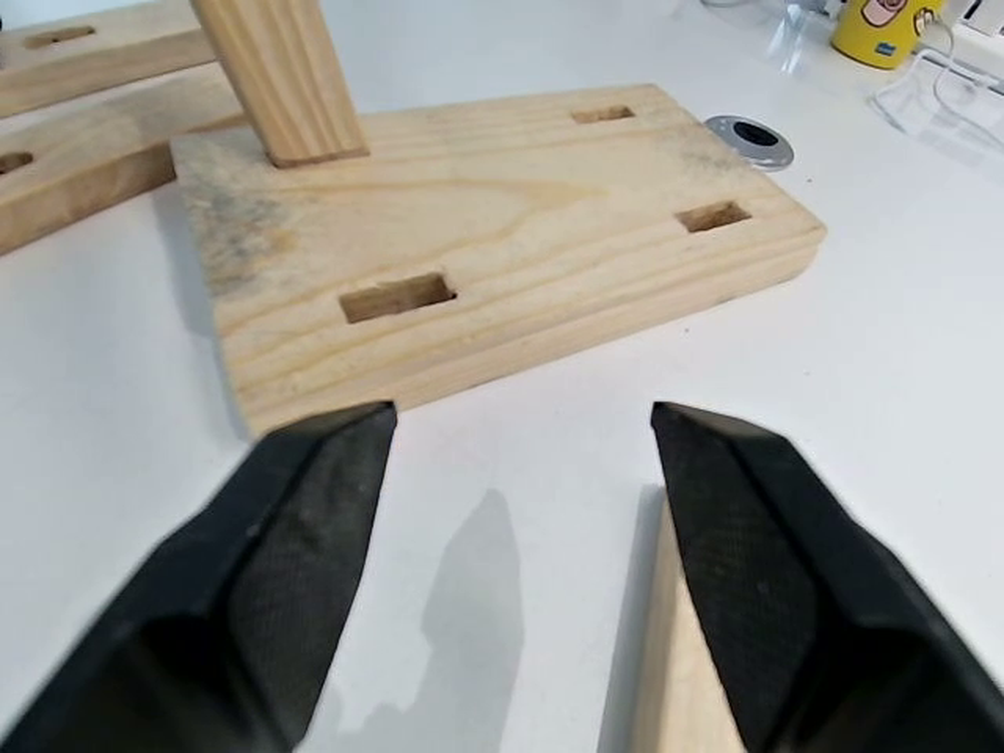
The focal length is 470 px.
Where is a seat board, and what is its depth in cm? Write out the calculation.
Position in the image: (502, 221)
Edge pixels: (208, 287), (782, 188)
Size in pixels = √((782 - 208)² + (287 - 188)²) = 582 px
True size ≈ 23.6 cm
Depth = focal length · true size / size in pixels = 470 · 23.6 / 582 = 19.1 cm
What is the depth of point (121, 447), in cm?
13.7
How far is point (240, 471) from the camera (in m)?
0.066
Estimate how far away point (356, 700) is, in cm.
11.1
